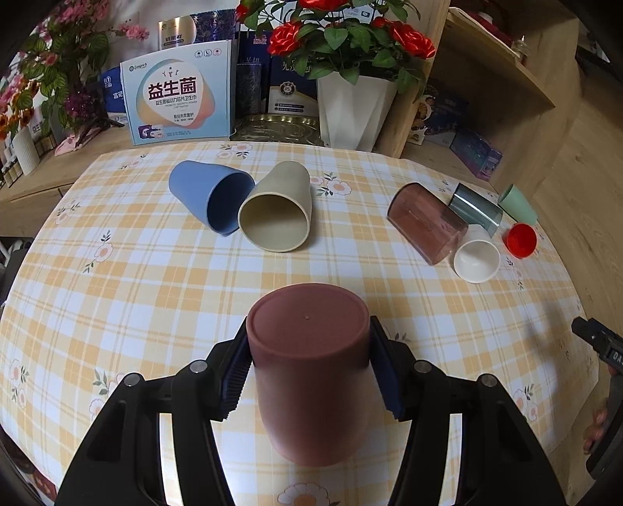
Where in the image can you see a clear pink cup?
(425, 222)

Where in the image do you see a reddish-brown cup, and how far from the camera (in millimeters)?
[312, 366], 81 millimeters

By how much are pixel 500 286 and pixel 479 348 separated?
13.1cm

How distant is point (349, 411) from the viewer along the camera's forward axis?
0.090 meters

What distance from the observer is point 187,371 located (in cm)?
7.0

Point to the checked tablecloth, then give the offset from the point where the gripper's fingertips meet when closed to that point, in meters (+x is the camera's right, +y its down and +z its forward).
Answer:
(156,280), offset (-0.162, -0.011, 0.085)

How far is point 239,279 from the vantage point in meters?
0.234

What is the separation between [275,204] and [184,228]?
117mm

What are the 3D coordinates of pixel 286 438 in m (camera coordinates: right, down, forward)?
(-0.011, 0.089, 0.094)

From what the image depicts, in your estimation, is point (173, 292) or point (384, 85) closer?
point (173, 292)

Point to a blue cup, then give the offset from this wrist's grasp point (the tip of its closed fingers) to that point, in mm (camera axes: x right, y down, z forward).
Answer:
(206, 195), offset (-101, -97, 84)

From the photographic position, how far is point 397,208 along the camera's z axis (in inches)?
11.53

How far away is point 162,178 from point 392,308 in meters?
0.387

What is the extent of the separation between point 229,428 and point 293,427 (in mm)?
98

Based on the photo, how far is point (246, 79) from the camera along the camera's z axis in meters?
0.476

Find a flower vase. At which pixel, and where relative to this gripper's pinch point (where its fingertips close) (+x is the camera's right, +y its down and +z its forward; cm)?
(351, 109), offset (7.9, -31.9, 25.9)

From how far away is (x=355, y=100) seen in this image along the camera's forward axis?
14.53 inches

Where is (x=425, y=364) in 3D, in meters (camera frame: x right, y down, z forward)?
(0.042, 0.039, 0.074)

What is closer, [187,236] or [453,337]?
[453,337]

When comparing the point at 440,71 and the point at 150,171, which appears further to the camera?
the point at 440,71

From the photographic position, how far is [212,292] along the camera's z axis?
22.0 cm

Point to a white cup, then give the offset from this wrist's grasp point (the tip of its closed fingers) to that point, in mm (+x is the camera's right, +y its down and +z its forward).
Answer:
[477, 259], offset (229, -34, 140)

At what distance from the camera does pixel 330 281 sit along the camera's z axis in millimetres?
249
